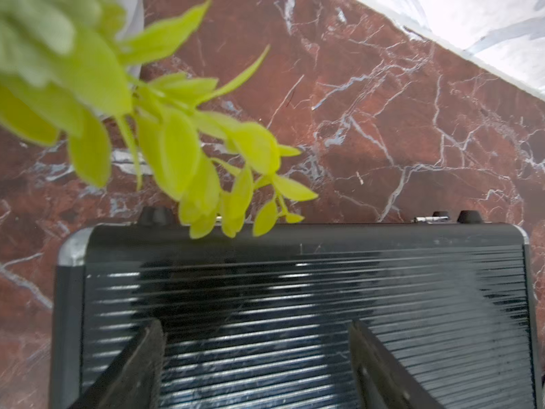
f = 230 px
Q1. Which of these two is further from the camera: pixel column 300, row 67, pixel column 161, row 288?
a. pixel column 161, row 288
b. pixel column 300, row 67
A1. b

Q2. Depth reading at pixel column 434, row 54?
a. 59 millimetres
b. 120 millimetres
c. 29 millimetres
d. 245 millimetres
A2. d

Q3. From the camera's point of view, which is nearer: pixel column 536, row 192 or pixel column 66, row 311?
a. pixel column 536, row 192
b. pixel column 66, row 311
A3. b

